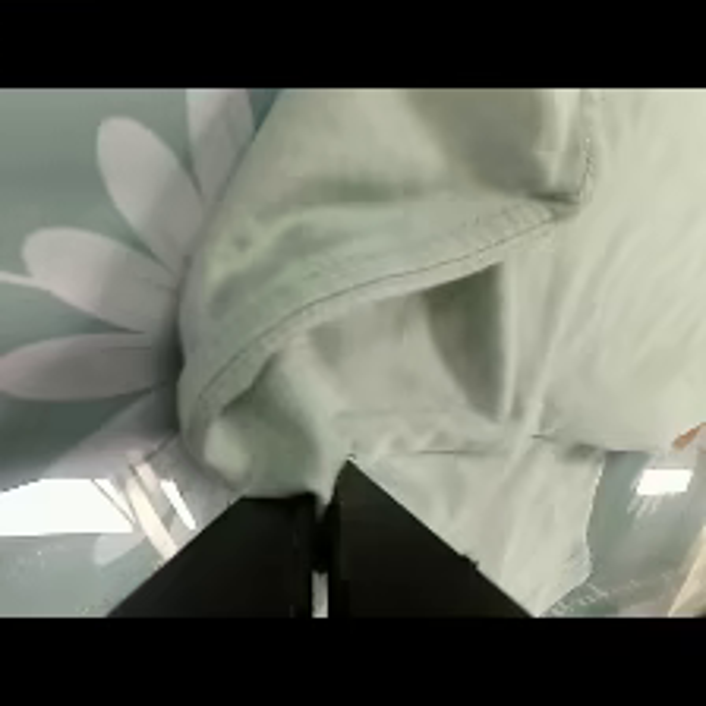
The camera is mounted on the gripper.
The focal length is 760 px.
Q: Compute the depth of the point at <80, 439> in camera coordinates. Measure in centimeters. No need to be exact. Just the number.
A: 14
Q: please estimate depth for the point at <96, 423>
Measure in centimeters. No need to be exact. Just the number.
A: 15
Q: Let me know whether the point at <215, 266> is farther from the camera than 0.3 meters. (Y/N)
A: N
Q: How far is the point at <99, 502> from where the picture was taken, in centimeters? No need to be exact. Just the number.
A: 15
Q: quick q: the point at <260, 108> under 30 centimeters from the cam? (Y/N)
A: Y
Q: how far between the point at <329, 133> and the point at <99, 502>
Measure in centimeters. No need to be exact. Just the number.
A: 9
